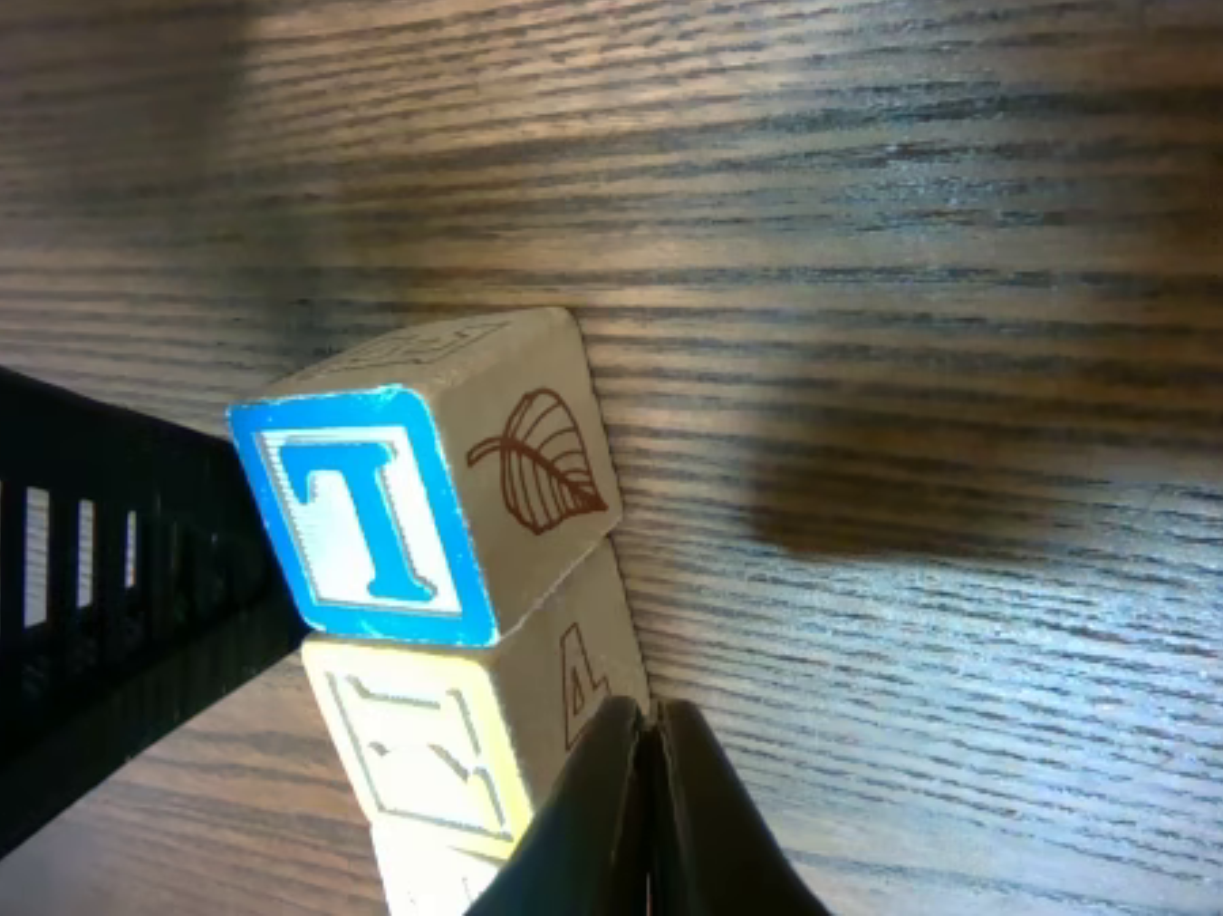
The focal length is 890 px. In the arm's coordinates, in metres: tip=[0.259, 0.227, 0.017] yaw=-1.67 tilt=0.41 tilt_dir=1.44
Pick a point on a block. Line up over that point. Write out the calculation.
Block: at (425, 455)
Where the gripper would land: (727, 608)
Error right in the picture ~ -0.023 m
Error up in the picture ~ 0.032 m
Picture right, in the arm's axes = (cos(yaw), sin(yaw)) = (cos(-1.67), sin(-1.67)) = (-0.099, -0.995)
Picture up, in the arm's axes = (-sin(yaw), cos(yaw)) = (0.995, -0.099)
Move = error right * picture right + error up * picture up = -0.023 * (-0.099, -0.995) + 0.032 * (0.995, -0.099) = (0.034, 0.020) m
New position = tip + move = (0.259, 0.227) + (0.034, 0.020) = (0.293, 0.247) m
Distance to move = sqrt(0.034**2 + 0.020**2) = 0.039 m
Lined up already (within 0.02 m)? 0.039 >= 0.02, so no
